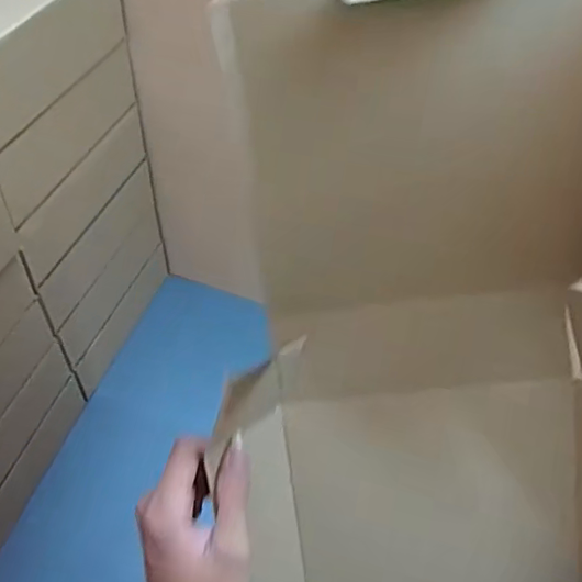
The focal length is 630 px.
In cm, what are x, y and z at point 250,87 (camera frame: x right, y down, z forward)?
(-2.2, -10.3, 31.1)

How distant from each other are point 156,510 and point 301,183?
220mm

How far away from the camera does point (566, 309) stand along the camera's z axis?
434mm

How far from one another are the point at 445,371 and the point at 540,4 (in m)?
0.23

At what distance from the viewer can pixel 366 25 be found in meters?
0.30

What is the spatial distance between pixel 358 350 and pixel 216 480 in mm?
127

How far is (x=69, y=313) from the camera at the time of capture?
658 millimetres

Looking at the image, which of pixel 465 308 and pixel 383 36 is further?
pixel 465 308

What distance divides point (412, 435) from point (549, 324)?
4.61 inches

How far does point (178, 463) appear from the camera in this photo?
40.8cm

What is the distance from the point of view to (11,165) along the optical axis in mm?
475

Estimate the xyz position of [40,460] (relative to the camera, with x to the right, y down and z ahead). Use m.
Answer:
(-0.277, 0.183, 0.681)

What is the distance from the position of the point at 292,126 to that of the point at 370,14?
67 mm

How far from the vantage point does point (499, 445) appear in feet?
1.50

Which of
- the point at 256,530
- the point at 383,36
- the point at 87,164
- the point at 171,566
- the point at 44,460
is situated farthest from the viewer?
the point at 44,460

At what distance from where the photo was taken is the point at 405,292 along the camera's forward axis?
16.44 inches

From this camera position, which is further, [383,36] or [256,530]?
[256,530]

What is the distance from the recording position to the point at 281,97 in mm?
318

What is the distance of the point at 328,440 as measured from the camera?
463 millimetres

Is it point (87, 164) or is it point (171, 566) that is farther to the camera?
point (87, 164)

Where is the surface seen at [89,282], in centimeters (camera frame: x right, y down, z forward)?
(-22.4, -1.1, 67.8)

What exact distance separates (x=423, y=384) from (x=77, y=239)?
371 millimetres

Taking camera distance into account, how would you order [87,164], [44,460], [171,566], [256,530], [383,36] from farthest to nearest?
1. [44,460]
2. [87,164]
3. [256,530]
4. [171,566]
5. [383,36]
